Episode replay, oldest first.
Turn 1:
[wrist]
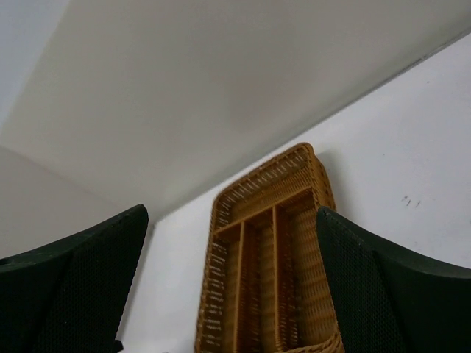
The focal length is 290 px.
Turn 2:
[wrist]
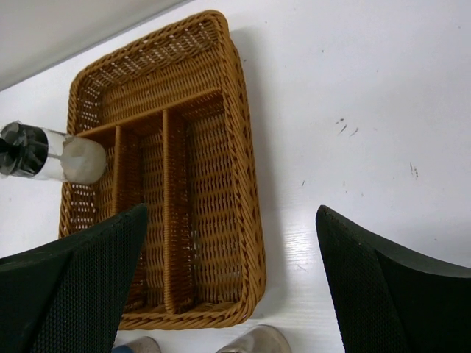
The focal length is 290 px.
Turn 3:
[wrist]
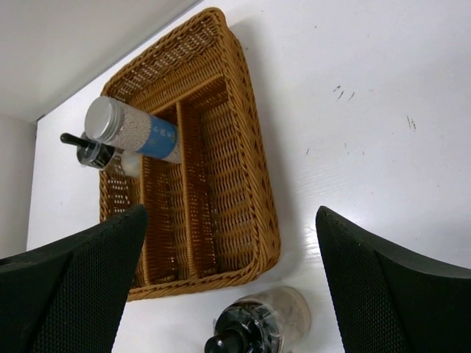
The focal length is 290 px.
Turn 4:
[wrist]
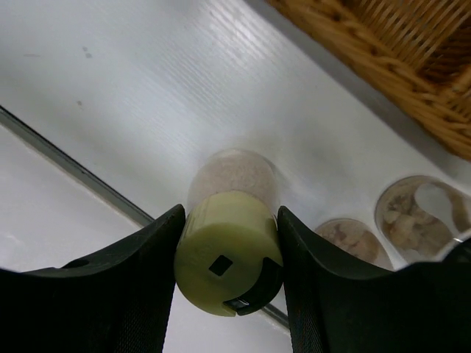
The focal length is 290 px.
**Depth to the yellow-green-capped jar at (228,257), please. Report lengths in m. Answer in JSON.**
{"result_m": 0.115}

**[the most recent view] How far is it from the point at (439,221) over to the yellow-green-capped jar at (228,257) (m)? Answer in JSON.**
{"result_m": 0.157}

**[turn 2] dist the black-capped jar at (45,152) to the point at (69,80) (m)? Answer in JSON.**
{"result_m": 0.325}

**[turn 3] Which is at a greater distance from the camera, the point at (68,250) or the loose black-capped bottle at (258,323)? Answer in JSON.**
{"result": "loose black-capped bottle at (258,323)"}

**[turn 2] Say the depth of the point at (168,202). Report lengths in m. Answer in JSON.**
{"result_m": 0.345}

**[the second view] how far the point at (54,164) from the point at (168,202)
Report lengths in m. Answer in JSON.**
{"result_m": 0.153}

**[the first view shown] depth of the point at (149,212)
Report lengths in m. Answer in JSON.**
{"result_m": 1.058}

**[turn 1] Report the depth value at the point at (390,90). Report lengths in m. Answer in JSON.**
{"result_m": 0.594}

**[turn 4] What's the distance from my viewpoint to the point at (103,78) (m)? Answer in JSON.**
{"result_m": 0.226}

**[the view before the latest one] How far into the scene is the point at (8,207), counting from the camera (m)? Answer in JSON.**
{"result_m": 0.756}

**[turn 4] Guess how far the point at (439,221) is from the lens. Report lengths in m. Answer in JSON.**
{"result_m": 0.191}

